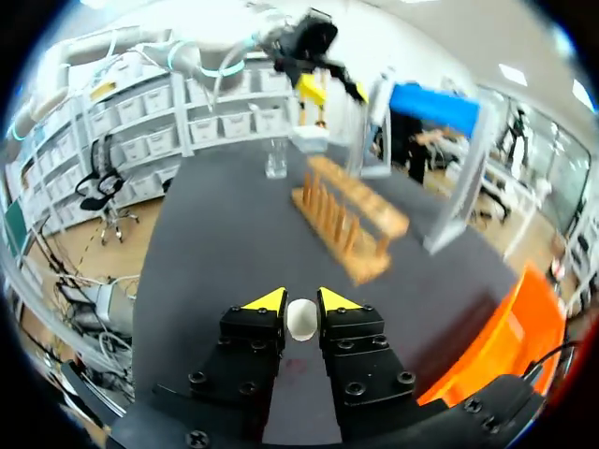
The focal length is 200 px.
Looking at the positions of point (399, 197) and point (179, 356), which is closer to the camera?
point (179, 356)

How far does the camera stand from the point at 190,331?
185 millimetres

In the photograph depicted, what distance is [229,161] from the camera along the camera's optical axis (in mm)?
608

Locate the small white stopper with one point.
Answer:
(300, 320)

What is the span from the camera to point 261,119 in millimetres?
1707

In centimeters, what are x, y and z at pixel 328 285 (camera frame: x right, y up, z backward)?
(3.3, -9.1, -25.5)

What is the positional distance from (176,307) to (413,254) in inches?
14.81

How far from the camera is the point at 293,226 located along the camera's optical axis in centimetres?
35.1

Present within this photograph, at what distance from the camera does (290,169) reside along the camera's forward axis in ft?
1.794

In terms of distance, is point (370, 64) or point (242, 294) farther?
point (370, 64)

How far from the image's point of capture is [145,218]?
1.532m

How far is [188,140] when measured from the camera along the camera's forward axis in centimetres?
156.4

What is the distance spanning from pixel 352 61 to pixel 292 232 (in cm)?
285.2

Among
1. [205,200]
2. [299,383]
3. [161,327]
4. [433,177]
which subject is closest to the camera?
[299,383]

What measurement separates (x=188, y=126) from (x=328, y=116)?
1768 millimetres

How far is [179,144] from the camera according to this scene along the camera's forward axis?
5.274ft

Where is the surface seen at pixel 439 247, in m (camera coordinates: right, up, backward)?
(0.255, -0.055, -0.304)

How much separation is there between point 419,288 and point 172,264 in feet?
1.273
